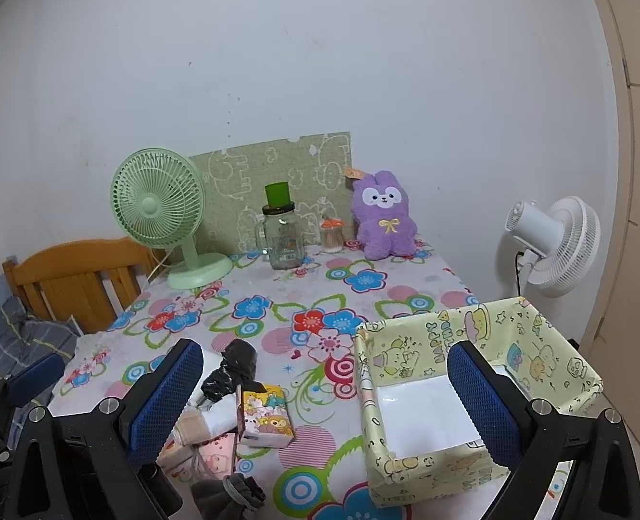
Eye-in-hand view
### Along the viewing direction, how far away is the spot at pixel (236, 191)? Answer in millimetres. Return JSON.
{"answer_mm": 733}

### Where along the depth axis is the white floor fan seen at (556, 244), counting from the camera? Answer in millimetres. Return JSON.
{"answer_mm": 583}

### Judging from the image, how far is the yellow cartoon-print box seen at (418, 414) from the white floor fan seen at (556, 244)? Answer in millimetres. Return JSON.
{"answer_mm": 631}

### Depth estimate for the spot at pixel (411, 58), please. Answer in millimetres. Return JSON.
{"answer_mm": 600}

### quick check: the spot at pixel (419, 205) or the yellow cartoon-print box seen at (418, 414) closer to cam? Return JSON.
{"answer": "yellow cartoon-print box seen at (418, 414)"}

